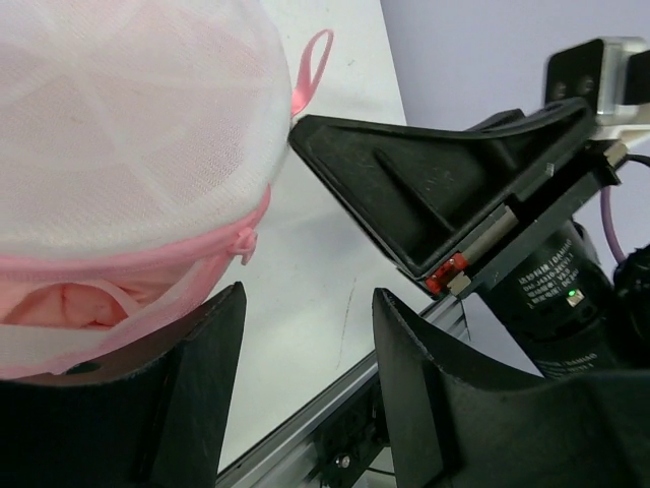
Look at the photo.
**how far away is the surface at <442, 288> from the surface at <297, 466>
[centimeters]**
25.0 cm

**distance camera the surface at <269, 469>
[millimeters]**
311 mm

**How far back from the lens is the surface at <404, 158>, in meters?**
0.166 m

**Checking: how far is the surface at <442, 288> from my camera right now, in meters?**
0.164 m

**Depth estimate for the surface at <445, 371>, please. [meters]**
0.072 m

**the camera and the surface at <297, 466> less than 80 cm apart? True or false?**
True

